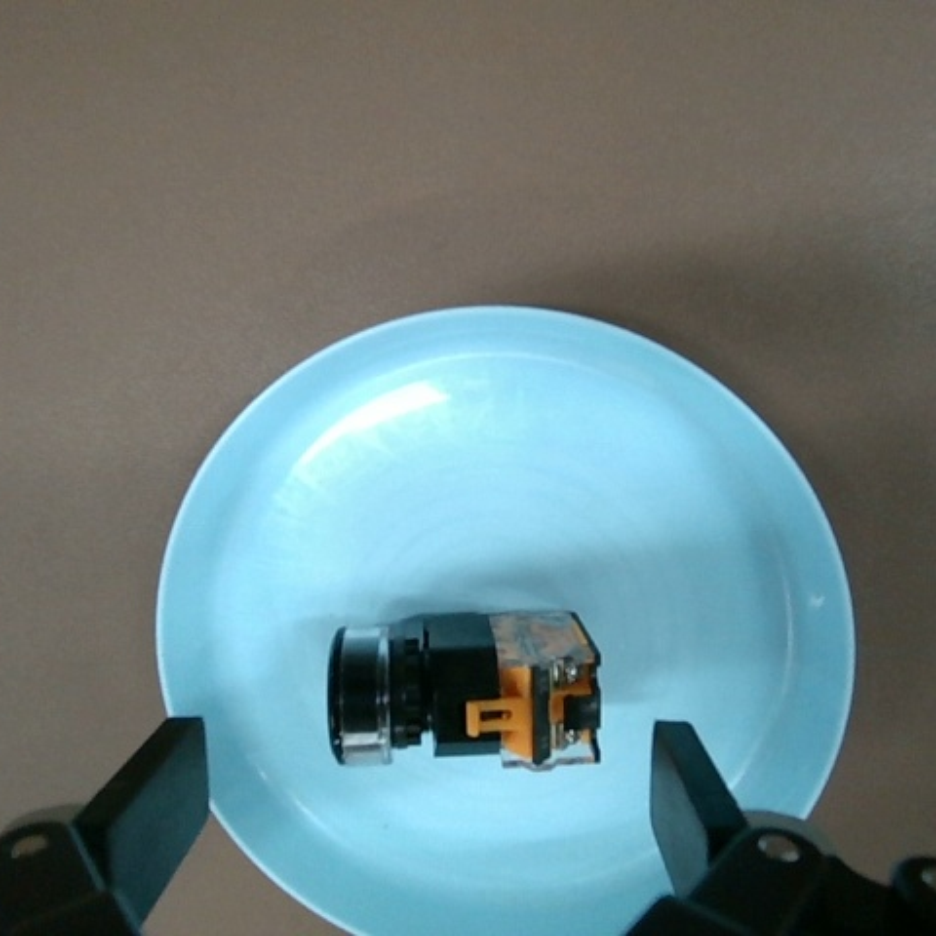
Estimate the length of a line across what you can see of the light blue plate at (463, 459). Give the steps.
Physical size ≈ 18.4 cm
Edges: (158, 621), (851, 621)
Size in pixels = 851 − 158 = 693 px
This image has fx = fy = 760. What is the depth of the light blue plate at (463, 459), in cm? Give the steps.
Depth = focal length × physical size ÷ size in pixels = 760 × 18.4 ÷ 693 = 20.2 cm
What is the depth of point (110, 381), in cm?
21.8
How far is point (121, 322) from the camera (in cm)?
21.5
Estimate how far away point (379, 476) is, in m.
0.208
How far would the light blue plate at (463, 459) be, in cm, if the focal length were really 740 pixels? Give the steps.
Depth = focal length × physical size ÷ size in pixels = 740 × 18.4 ÷ 693 = 19.6 cm
